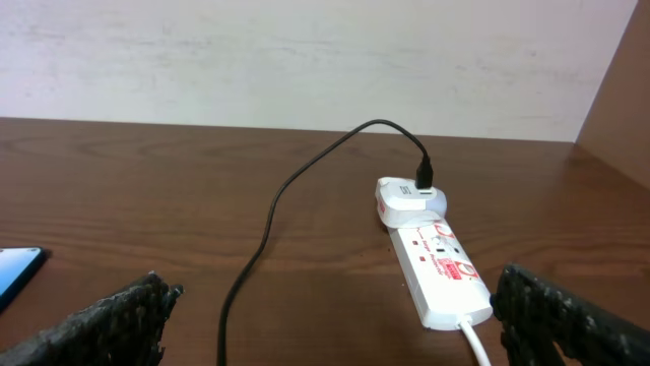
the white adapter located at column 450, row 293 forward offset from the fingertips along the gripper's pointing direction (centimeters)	14.5
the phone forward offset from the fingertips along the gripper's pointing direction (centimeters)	17.2
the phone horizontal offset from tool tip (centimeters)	28.1 left
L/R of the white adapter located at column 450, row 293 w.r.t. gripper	right
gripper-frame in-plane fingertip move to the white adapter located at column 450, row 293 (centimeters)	10.9 right, 13.3 down
